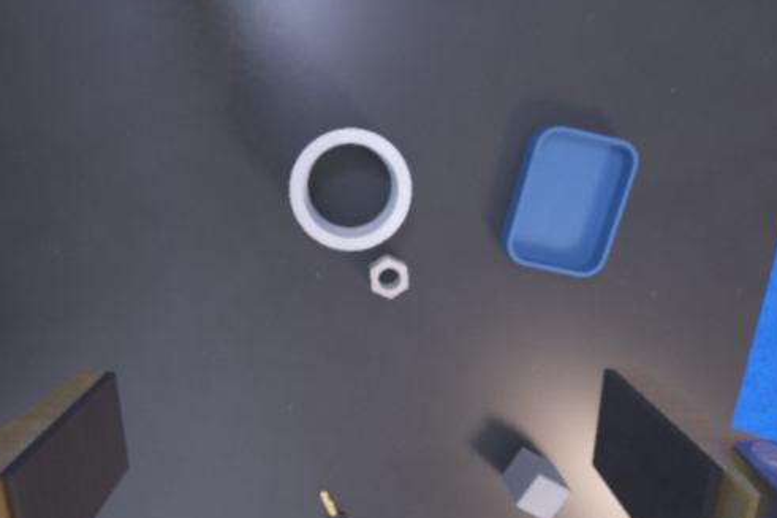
<question>Q: fingertip offset to the cube at pixel (535, 485) in gripper frame?</question>
<answer>6.6 inches right, then 10.4 inches down, then 10.7 inches forward</answer>
<question>Q: fingertip offset to the key at pixel (334, 517) in gripper frame?</question>
<answer>0.9 inches left, then 13.0 inches down, then 11.8 inches forward</answer>
<question>Q: fingertip offset to point (222, 124) in gripper frame?</question>
<answer>4.6 inches left, then 2.5 inches up, then 12.3 inches forward</answer>
<question>The gripper tips — how far from the nut at pixel (388, 287)?</question>
<answer>12.4 inches</answer>
